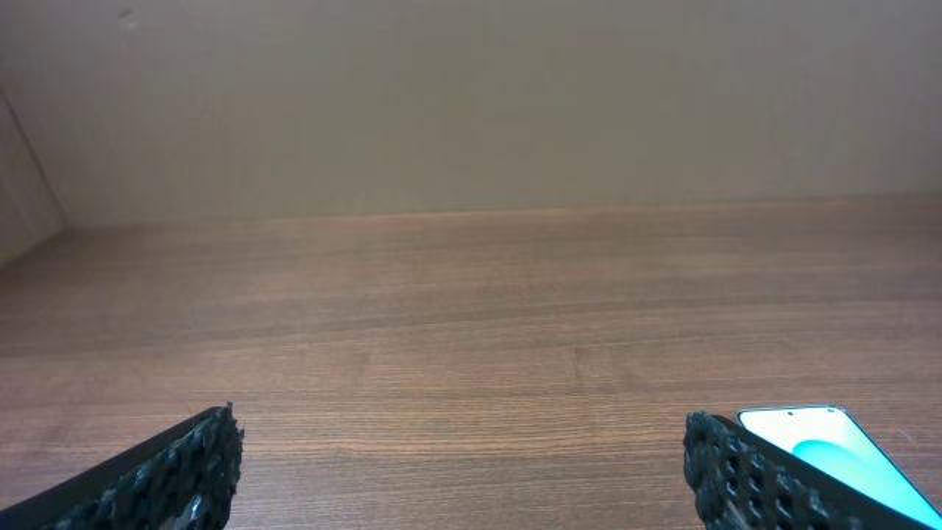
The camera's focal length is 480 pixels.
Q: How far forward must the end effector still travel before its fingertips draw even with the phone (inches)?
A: 5.7 in
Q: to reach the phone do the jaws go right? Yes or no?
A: yes
